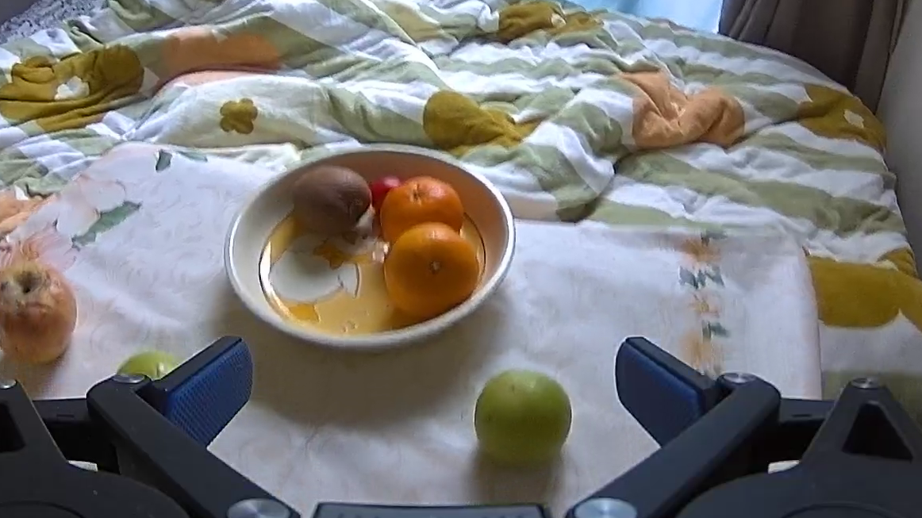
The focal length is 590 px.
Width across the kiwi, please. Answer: approx. 5.8 cm
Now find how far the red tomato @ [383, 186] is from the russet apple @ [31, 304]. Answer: approx. 26.9 cm
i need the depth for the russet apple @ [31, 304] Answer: approx. 31.9 cm
